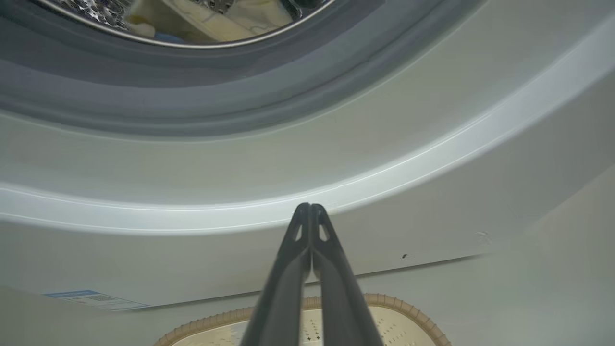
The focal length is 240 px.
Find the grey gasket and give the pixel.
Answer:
(144, 96)

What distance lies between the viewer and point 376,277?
1.154 feet
